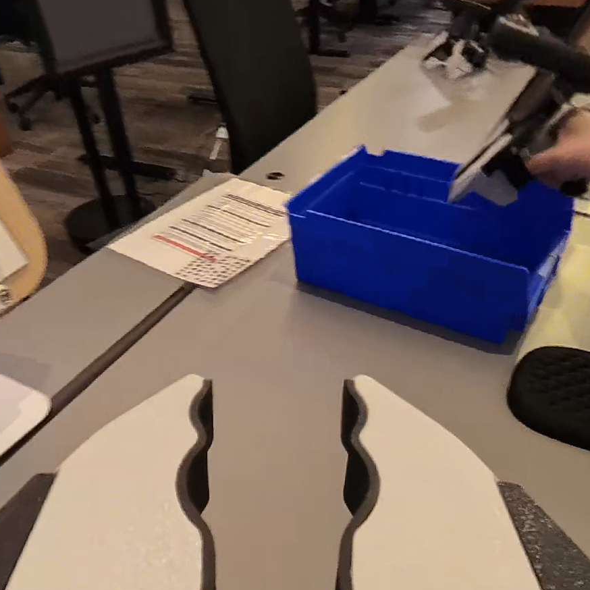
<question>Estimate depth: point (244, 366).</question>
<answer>Approx. 0.581 meters</answer>
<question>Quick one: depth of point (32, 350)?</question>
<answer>Approx. 0.605 meters</answer>
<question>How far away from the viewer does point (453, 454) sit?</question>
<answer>Approx. 0.097 meters</answer>
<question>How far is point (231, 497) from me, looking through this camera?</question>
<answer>Approx. 0.438 meters</answer>
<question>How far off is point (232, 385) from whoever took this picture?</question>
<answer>Approx. 0.556 meters</answer>
